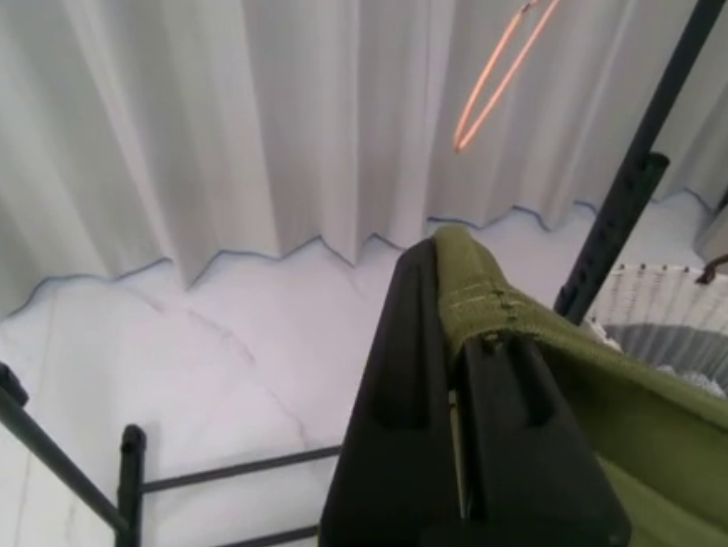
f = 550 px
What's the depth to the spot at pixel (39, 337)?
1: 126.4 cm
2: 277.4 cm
1
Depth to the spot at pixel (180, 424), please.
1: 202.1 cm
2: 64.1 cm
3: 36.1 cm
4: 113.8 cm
4
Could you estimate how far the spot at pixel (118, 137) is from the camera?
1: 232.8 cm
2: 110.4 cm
2
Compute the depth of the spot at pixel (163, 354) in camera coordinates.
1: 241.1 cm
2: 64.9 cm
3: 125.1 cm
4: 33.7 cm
3
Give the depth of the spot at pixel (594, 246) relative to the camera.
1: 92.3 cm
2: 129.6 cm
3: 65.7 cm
3
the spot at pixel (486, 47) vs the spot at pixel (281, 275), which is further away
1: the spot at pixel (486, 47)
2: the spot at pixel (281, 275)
2
